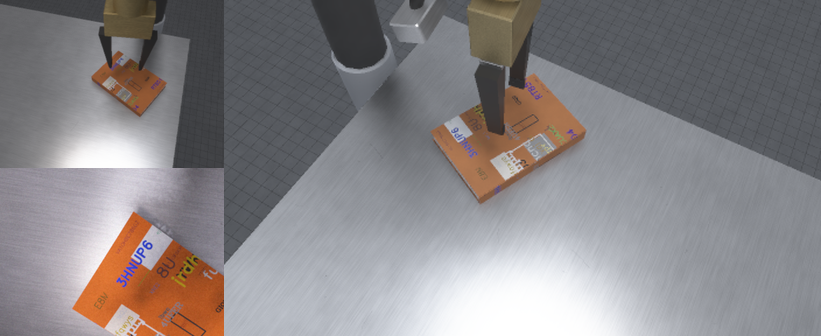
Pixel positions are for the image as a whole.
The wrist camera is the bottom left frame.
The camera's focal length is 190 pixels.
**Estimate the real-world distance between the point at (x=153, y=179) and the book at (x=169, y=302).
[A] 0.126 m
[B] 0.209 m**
[A] 0.126 m

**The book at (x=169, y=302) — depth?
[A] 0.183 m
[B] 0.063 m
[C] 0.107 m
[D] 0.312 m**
[A] 0.183 m

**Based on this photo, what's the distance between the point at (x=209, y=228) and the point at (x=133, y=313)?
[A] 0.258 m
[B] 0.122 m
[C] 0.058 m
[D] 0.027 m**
[B] 0.122 m

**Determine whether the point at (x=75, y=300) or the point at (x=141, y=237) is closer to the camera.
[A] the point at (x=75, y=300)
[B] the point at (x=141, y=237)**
[B] the point at (x=141, y=237)

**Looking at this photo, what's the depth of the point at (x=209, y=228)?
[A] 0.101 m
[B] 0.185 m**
[B] 0.185 m

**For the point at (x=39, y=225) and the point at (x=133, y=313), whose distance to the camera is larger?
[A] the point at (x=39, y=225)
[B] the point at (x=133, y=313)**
[A] the point at (x=39, y=225)

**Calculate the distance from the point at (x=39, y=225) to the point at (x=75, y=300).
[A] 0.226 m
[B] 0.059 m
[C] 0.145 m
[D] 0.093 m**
[D] 0.093 m

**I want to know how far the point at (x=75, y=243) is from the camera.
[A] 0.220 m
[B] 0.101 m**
[A] 0.220 m

